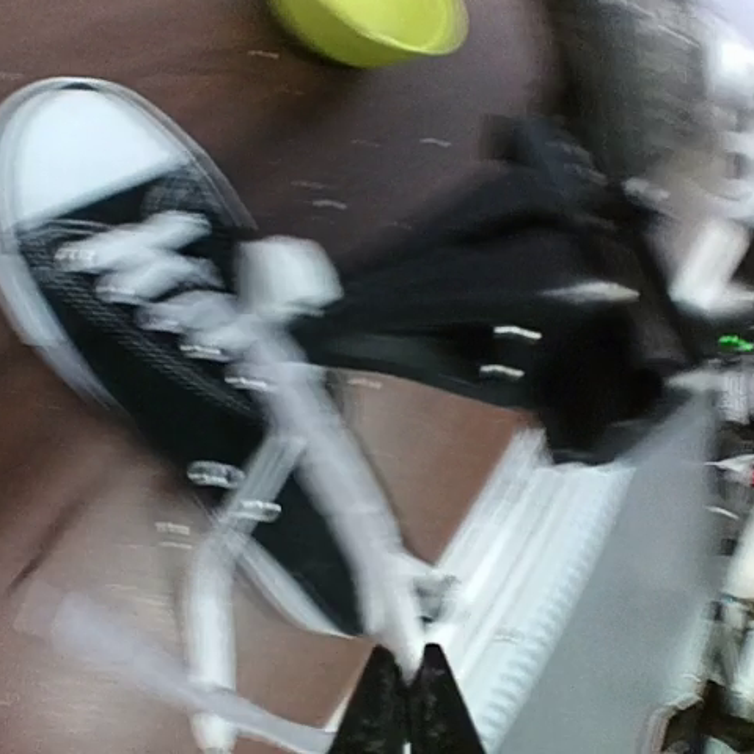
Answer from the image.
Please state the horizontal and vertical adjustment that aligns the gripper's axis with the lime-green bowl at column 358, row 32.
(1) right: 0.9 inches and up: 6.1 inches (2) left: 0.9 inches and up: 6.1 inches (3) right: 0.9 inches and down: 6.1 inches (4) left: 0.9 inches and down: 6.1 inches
(2)

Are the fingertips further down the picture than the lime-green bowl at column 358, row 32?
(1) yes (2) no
(1)

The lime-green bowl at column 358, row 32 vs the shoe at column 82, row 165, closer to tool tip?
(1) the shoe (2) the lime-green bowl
(1)

